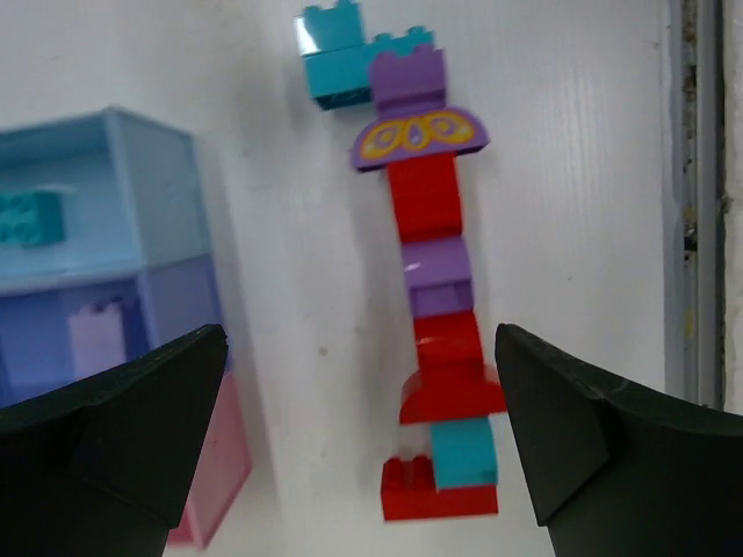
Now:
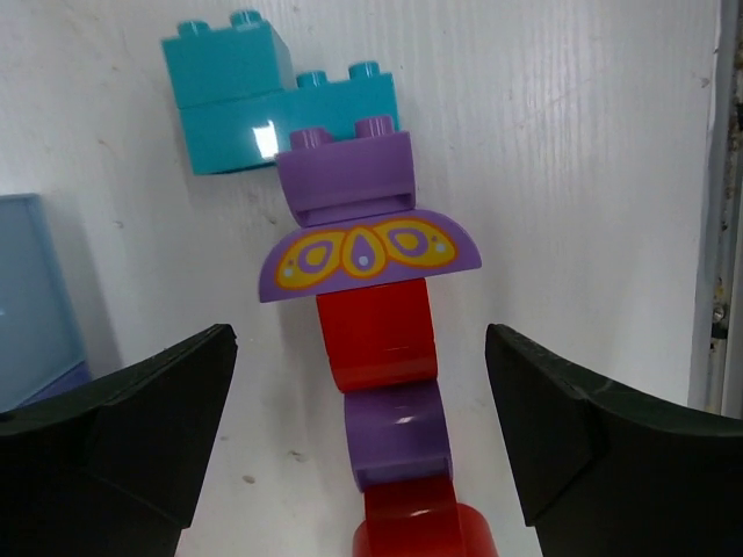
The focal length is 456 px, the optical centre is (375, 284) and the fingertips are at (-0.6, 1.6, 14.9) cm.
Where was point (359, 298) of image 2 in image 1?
[413, 167]
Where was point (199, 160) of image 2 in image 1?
[313, 87]
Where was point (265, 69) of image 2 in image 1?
[354, 30]
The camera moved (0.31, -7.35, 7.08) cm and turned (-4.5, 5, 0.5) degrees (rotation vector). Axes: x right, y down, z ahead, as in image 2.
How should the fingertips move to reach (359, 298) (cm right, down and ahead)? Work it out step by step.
Match in image 1: (413, 167)
Lens distortion: small
Without the rotation = (413, 167) rotated by (4.5, -5, -0.5) degrees = (372, 128)
Shift in y = 128 - 298 = -170 px
Pixels from centre = 128 - 284 = -156 px
Depth = (focal length * move down - pixels from centre * move ahead) / shift = (456 * (-7.35) - (-156) * 7.08) / (-170) = (-3351.6 - (-1104.48)) / (-170) = -2247.12 / (-170) = 13.2 cm
Right of the camera = (x - centre x) * depth / focal length = (359 - 375) * 13.2 / 456 = -0.5 cm
Down from the camera = (y - centre y) * depth / focal length = (298 - 284) * 13.2 / 456 = 0.4 cm
From the fingertips = (right, down, depth) - fingertips = (-0.5, 0.4, 13.2) - (-0.6, 1.6, 14.9) = (0.1, -1.2, -1.7) cm
Between the fingers? no
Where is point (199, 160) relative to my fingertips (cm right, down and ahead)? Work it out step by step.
Match in image 1: (313, 87)
Lens distortion: small
Without the rotation = (313, 87) rotated by (4.5, -5, -0.5) degrees = (267, 40)
Shift in y = 40 - 160 = -120 px
Pixels from centre = 40 - 284 = -244 px
Depth = (focal length * move down - pixels from centre * move ahead) / shift = (456 * (-7.35) - (-244) * 7.08) / (-120) = (-3351.6 - (-1727.52)) / (-120) = -1624.08 / (-120) = 13.5 cm
Right of the camera = (x - centre x) * depth / focal length = (199 - 375) * 13.5 / 456 = -5.2 cm
Down from the camera = (y - centre y) * depth / focal length = (160 - 284) * 13.5 / 456 = -3.7 cm
From the fingertips = (right, down, depth) - fingertips = (-5.2, -3.7, 13.5) - (-0.6, 1.6, 14.9) = (-4.6, -5.3, -1.4) cm
Between the fingers? no
